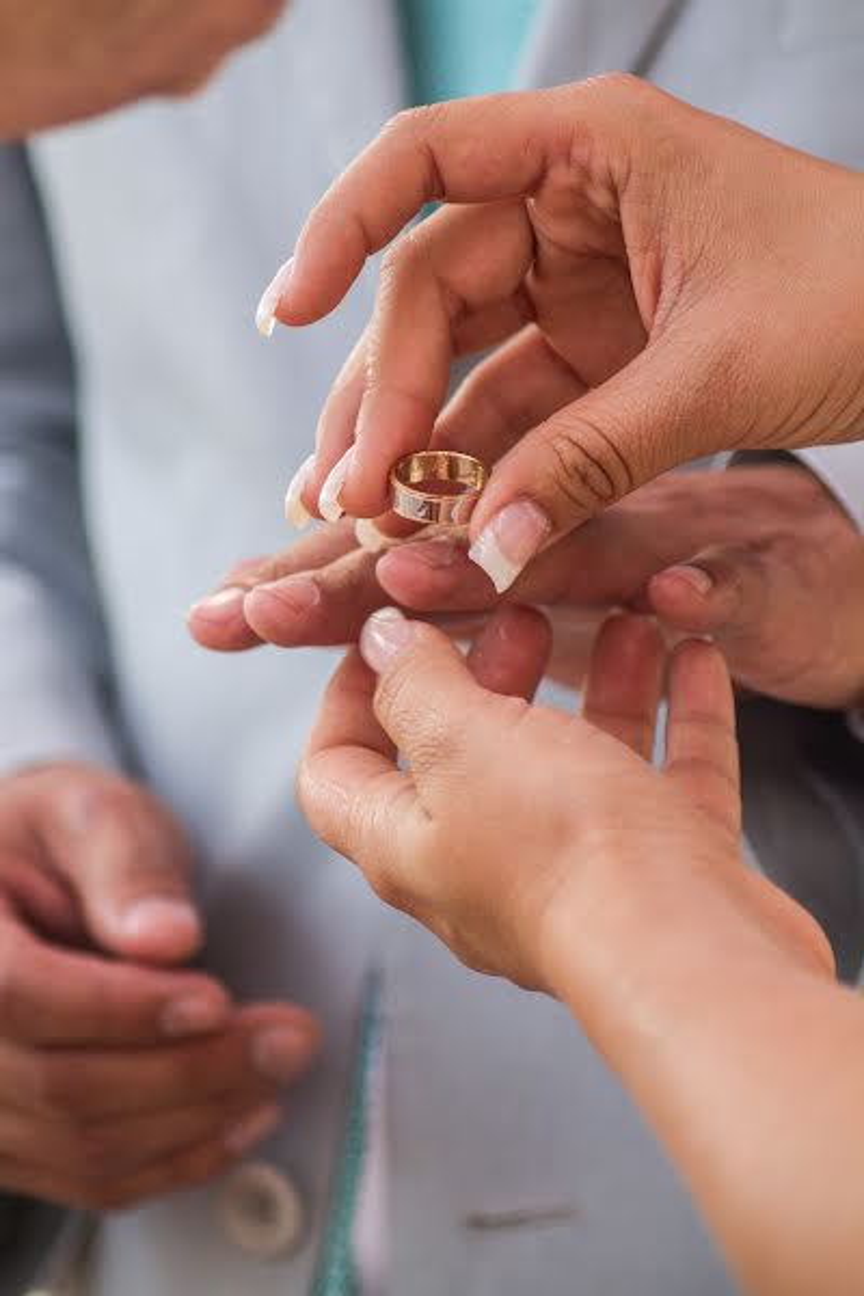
**Say which is more distant from the camera: the gold ring at [437, 487] or point [201, 666].**
point [201, 666]

**Range to point [811, 1014]? [inches]**
around 12.4 inches

**What's nearer the camera in this picture, point [167, 603] or point [353, 100]?**
point [353, 100]

